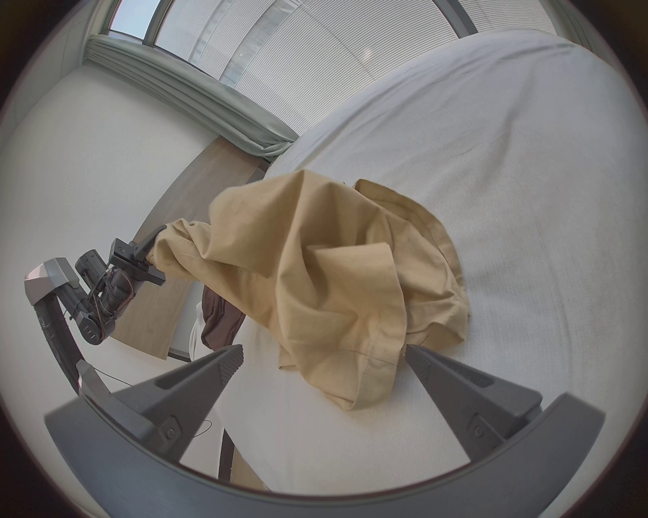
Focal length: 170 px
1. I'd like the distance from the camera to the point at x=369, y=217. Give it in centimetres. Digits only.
15.0
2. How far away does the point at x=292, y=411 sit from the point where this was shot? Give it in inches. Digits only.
6.5
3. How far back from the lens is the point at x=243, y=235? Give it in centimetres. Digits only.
16.3
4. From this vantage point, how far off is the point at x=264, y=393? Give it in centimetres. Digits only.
21.1
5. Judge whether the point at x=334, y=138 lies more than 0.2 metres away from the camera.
Yep
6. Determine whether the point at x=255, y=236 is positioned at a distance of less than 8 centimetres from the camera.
Nope
